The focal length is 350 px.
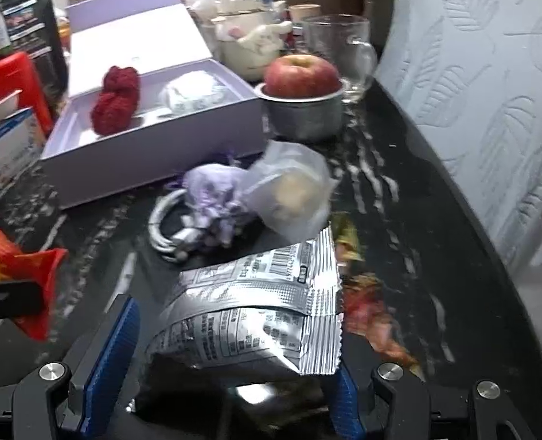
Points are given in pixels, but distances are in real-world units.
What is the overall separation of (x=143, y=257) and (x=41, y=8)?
548 millimetres

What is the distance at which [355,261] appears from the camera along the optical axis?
0.163m

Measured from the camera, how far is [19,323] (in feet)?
0.456

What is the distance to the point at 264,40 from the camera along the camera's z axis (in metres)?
0.481

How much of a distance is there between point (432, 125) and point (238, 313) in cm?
49.4

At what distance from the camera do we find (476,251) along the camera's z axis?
22.4 cm

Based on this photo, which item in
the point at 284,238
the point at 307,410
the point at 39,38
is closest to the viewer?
the point at 307,410

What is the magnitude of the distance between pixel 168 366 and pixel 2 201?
370 millimetres

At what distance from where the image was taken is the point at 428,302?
0.646ft

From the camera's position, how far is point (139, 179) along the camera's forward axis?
32.2 centimetres

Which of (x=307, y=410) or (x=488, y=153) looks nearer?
(x=307, y=410)

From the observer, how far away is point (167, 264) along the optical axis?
0.241 metres

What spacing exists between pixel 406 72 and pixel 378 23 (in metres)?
3.411

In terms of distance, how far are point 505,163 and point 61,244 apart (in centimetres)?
47.3

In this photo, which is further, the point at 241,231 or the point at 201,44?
the point at 201,44

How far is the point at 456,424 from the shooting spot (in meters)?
0.066

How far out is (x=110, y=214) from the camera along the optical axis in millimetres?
295

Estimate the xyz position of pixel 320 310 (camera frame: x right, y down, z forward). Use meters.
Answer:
(0.015, 0.026, 0.099)

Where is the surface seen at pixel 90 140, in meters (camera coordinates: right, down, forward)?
(-0.247, -0.111, 0.432)

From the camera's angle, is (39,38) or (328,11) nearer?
(39,38)

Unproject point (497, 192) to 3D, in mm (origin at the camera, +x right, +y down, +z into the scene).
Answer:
(270, -29, 355)

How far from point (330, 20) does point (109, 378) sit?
478 millimetres

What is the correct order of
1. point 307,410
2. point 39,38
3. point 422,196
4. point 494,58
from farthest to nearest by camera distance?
point 39,38 → point 494,58 → point 422,196 → point 307,410
